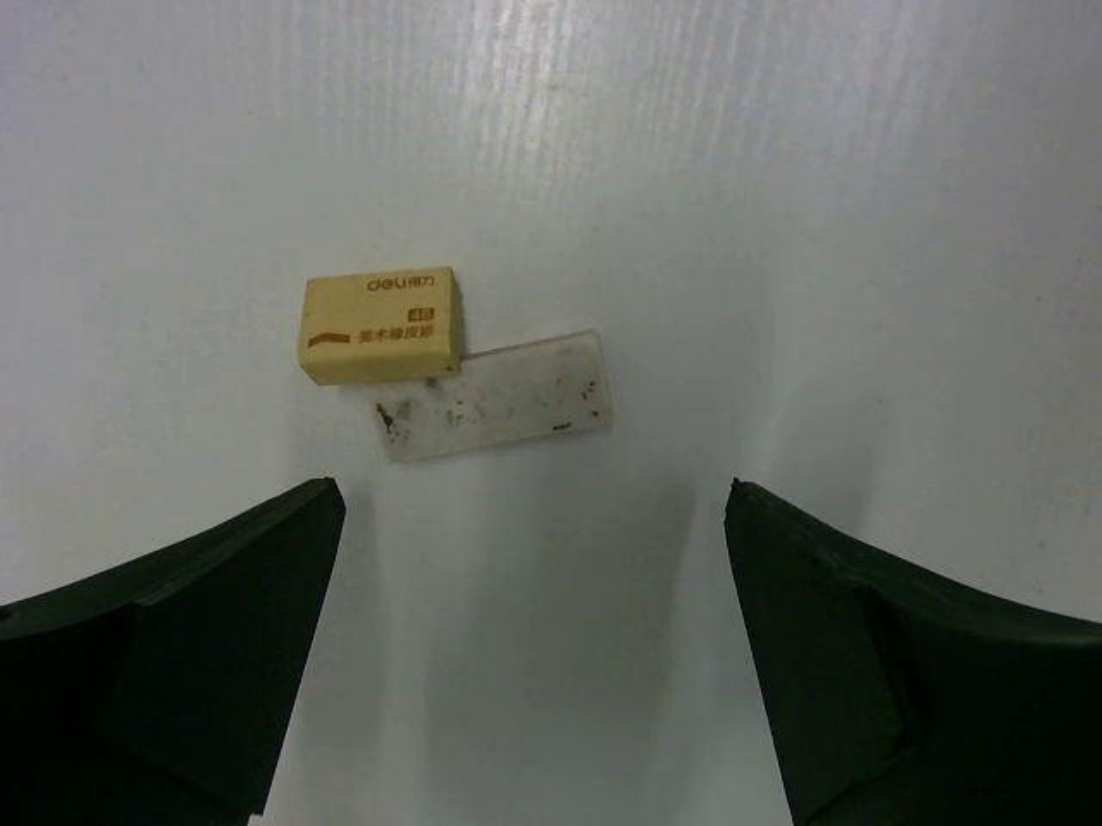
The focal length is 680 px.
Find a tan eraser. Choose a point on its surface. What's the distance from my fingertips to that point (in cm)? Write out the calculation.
Where the fingertips would meet: pixel (526, 497), depth ≈ 14.9 cm
Tan eraser: pixel (381, 322), depth ≈ 14.1 cm
Forward = object depth − fingertip depth = 14.1 − 14.9 = -0.8 cm
Right of the fingertips ≈ -3.0 cm
Down from the fingertips ≈ -3.8 cm
Distance = √(forward² + right² + down²) = √((-0.8)² + (-3.0)² + (-3.8)²) = 4.9 cm
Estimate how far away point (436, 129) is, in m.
0.145
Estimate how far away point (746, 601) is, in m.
0.135
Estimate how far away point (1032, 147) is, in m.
0.143
